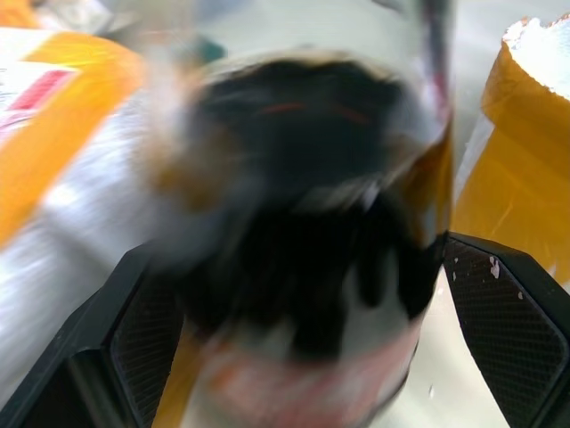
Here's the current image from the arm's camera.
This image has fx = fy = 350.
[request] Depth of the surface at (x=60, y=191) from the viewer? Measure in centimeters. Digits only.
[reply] 9.0
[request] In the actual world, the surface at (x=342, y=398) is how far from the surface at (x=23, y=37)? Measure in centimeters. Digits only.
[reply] 16.5
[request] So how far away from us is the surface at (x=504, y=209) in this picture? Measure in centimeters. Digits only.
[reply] 11.9
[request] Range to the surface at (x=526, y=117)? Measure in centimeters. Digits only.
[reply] 10.2
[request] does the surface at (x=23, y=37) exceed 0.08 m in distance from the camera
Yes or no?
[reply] yes
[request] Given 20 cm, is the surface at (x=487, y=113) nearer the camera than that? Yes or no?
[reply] yes
